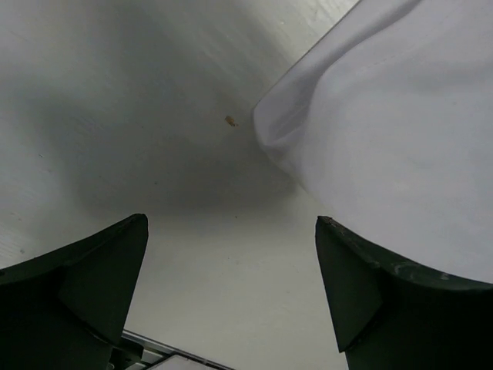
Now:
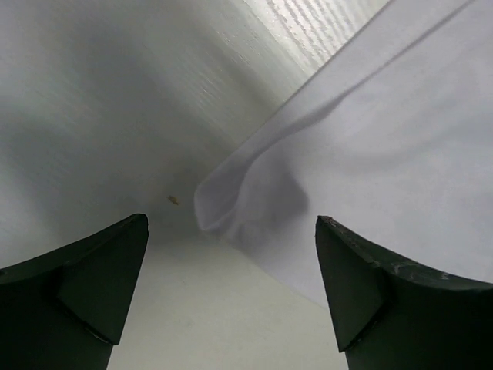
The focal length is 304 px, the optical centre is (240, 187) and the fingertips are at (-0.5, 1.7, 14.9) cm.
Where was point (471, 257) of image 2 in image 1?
out of view
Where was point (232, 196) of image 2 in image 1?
[301, 109]
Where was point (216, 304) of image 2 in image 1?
[267, 242]
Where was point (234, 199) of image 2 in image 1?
[304, 112]
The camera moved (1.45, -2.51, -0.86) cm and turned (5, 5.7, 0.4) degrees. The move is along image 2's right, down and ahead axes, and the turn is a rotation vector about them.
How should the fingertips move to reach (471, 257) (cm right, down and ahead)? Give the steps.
Same point in image 1: out of view, so can't triangulate
Depth by eye: about 20.3 cm
Right of the camera: about 15.7 cm
Down from the camera: about 4.7 cm
Offset = (right, down, depth) - fingertips = (15.7, 4.7, 20.3) - (-0.5, 1.7, 14.9) = (16.2, 3.0, 5.4) cm
Between the fingers? no
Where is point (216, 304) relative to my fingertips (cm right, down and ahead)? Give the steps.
Same point in image 1: (267, 242)
Lens distortion: small
Without the rotation = (267, 242) rotated by (-5, -5.7, -0.4) degrees = (237, 270)
Parallax in y = 270 - 304 = -34 px
Pixels from centre = 270 - 187 = 83 px
Depth = (focal length * move down - pixels from centre * move ahead) / parallax = (304 * (-2.51) - 83 * (-0.86)) / (-34) = (-763.04 - (-71.38)) / (-34) = -691.66 / (-34) = 20.3 cm
Right of the camera = (x - centre x) * depth / focal length = (216 - 240) * 20.3 / 304 = -1.6 cm
Down from the camera = (y - centre y) * depth / focal length = (304 - 187) * 20.3 / 304 = 7.8 cm
Offset = (right, down, depth) - fingertips = (-1.6, 7.8, 20.3) - (-0.5, 1.7, 14.9) = (-1.1, 6.1, 5.4) cm
Between the fingers? no
